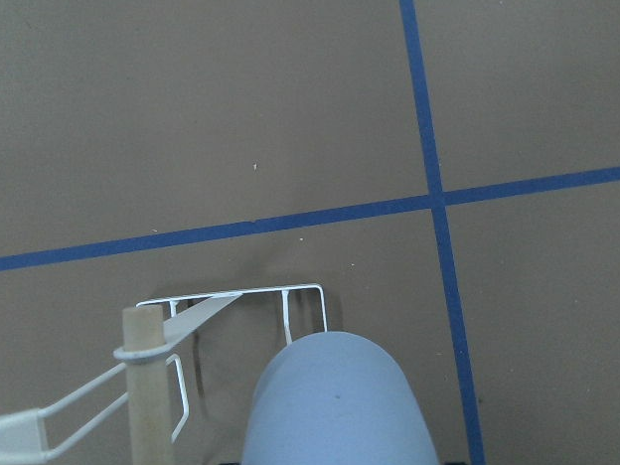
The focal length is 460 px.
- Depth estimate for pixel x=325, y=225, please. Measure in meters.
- 0.331 m
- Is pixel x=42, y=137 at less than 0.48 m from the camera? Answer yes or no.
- yes
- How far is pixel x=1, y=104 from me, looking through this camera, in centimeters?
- 34.1 cm
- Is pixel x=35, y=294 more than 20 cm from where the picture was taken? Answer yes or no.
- yes
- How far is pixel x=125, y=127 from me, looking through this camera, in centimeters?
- 33.8 cm
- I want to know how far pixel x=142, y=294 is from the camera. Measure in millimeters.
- 335 mm
